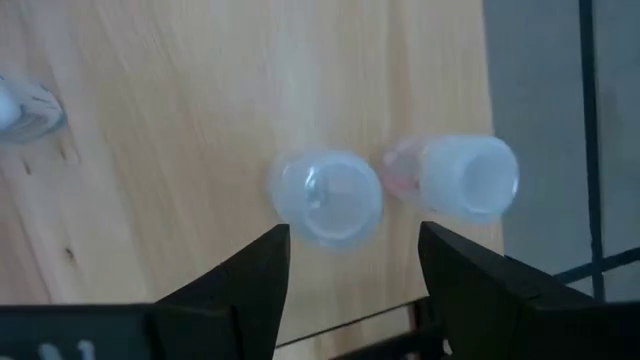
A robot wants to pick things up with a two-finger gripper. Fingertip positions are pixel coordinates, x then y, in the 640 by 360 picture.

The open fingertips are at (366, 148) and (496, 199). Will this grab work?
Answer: Yes

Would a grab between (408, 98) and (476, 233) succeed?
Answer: Yes

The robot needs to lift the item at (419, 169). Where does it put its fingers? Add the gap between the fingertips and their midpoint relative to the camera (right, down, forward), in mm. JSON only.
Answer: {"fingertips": [[401, 242], [473, 103]], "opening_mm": 68, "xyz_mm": [49, -4, 140]}

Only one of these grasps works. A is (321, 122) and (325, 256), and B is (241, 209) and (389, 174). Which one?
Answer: A

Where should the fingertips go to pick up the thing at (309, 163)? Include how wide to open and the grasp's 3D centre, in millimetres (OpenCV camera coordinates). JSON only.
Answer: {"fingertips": [[311, 253], [330, 126]], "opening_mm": 61, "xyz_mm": [-1, 4, 154]}

